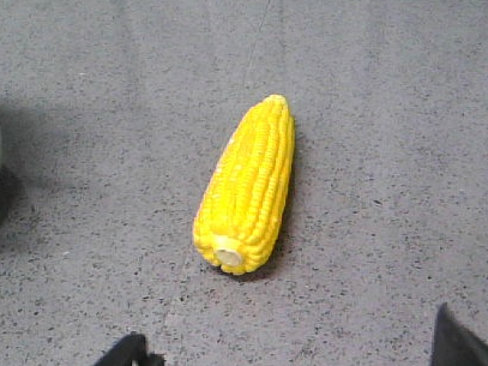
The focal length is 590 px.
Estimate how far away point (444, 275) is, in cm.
36.8
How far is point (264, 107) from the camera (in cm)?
44.8
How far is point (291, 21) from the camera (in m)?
0.645
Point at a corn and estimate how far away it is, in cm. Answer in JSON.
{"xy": [235, 231], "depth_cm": 34.4}
